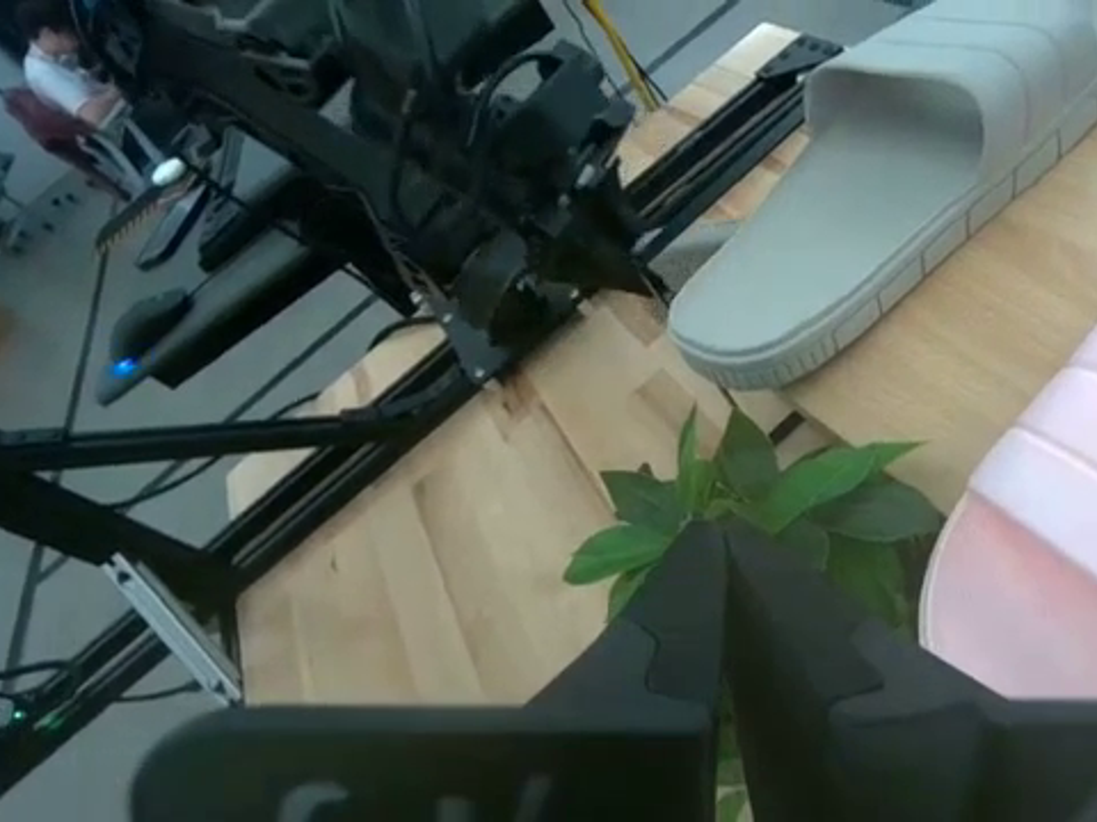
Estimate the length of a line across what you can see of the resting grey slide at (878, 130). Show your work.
Real span ~ 9.8 cm
Endpoints: (823, 67), (969, 234)
Span in the image = sqrt((969 - 823)**2 + (234 - 67)**2) = 222 px
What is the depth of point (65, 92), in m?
3.611
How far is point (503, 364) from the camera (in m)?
0.643
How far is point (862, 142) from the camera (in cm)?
32.3
